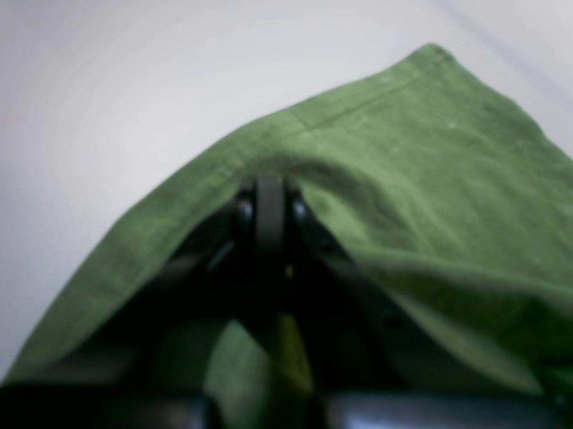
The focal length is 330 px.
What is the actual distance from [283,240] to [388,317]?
0.043 metres

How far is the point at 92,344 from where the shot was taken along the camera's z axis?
0.053 metres

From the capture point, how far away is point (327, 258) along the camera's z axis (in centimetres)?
8.3

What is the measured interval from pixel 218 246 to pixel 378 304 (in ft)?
0.137

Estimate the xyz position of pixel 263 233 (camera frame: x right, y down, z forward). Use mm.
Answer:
(-7, 6, 100)

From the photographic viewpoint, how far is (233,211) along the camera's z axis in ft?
0.326

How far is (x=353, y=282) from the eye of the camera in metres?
0.075

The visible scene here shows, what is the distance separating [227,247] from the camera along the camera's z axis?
88 millimetres

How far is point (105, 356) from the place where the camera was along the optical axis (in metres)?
0.051

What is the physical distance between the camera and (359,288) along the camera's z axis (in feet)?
0.241

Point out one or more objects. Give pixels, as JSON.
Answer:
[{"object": "t-shirt", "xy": [440, 148]}]

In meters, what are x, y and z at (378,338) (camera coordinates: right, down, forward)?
(0.017, 0.023, 0.060)

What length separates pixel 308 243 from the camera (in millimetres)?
89

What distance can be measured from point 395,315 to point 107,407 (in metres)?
0.053
